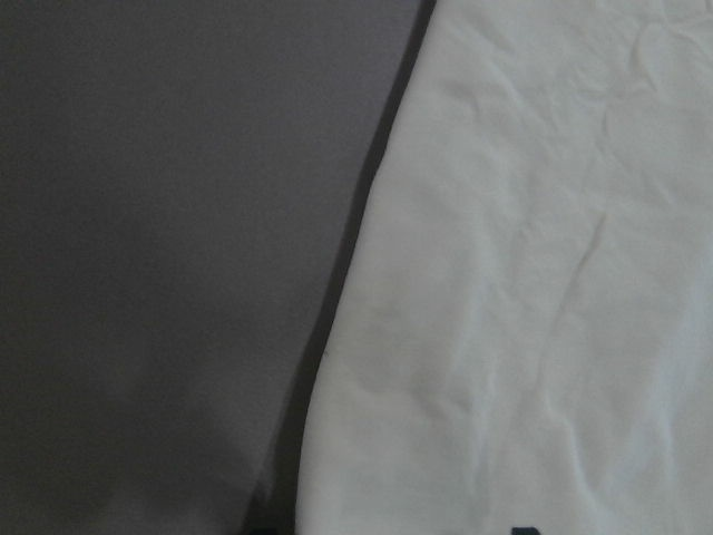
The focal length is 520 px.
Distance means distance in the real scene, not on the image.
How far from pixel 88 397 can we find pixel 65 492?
0.079 ft

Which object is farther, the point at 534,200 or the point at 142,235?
the point at 534,200

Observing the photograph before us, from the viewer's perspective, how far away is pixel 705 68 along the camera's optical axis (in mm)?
208

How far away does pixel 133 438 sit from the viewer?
135mm

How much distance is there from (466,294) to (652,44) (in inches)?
5.02

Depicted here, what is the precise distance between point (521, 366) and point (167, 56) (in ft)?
0.471

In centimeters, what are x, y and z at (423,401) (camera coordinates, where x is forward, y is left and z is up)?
(16.3, -2.1, -4.1)

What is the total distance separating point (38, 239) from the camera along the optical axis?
0.129 meters

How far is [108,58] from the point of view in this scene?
13.5 cm

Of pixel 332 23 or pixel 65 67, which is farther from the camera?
pixel 332 23

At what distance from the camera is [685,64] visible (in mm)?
205

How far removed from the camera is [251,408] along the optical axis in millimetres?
146

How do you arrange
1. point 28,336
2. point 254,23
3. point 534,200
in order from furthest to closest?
point 534,200
point 254,23
point 28,336

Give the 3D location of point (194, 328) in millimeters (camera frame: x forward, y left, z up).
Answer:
(141, 44, -16)

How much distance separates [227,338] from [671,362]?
0.166 meters

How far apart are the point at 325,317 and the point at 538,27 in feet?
0.411

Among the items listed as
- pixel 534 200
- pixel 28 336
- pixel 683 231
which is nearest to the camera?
pixel 28 336

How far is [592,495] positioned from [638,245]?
0.302 ft

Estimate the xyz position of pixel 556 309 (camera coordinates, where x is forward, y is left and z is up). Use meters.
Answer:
(0.180, -0.069, -0.013)

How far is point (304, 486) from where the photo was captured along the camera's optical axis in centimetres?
14.9

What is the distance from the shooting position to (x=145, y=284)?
137 millimetres

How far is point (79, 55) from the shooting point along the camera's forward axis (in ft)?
0.436
